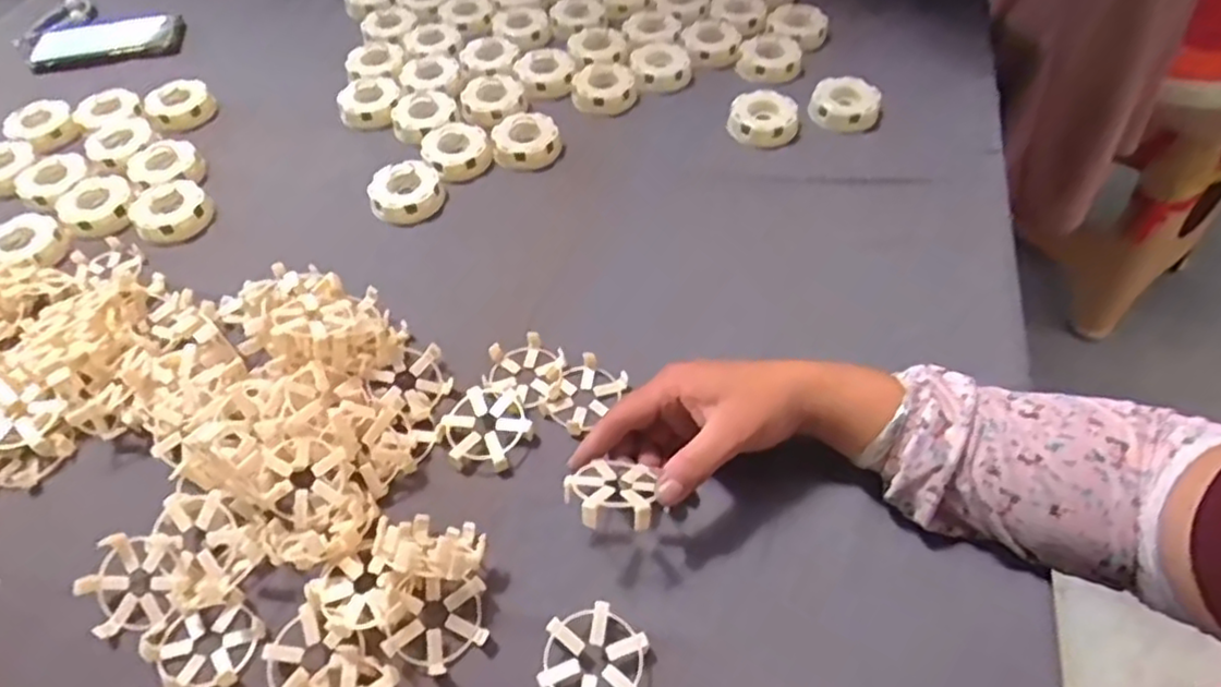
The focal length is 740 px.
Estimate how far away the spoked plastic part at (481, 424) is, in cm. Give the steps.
Edges: (442, 429), (534, 429)
Actual span ≈ 6.5 cm
Span in pixels = 534 − 442 = 92 px
Depth = focal length × actual span ÷ span in pixels = 740 × 6.5 ÷ 92 = 52.3 cm
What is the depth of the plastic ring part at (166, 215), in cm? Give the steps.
Edges: (127, 213), (215, 212)
Actual span ≈ 8.1 cm
Span in pixels = √((215 − 127)² + (213 − 212)²) = 88 px
Depth = focal length × actual span ÷ span in pixels = 740 × 8.1 ÷ 88 = 68.1 cm
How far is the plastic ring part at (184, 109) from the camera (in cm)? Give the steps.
Edges: (142, 105), (217, 105)
Actual span ≈ 8.0 cm
Span in pixels = 217 − 142 = 75 px
Depth = focal length × actual span ÷ span in pixels = 740 × 8.0 ÷ 75 = 78.9 cm
